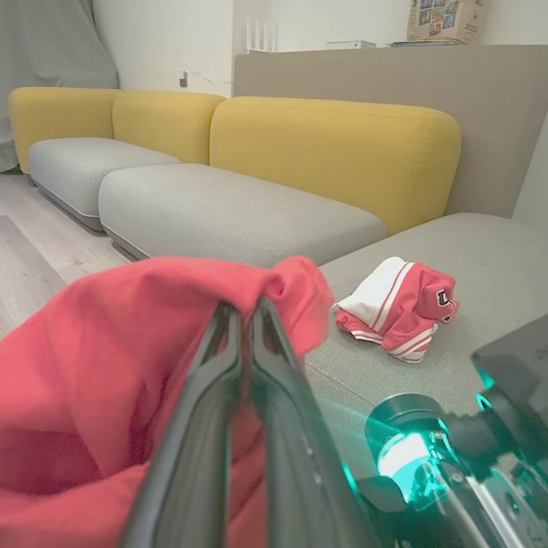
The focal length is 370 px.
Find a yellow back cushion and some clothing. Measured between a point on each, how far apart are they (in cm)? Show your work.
Yellow back cushion: pixel (367, 154), depth ≈ 128.4 cm
Clothing: pixel (401, 301), depth ≈ 50.6 cm
Offset in the image plane ≈ 46.4 cm
Depth offset = 128.4 − 50.6 = 77.8 cm
Total distance = √(offset in the image plane² + depth offset²) = √(46.4² + 77.8²) = 90.6 cm
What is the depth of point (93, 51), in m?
3.07
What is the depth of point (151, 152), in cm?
204.4
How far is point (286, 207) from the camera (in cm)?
117.6
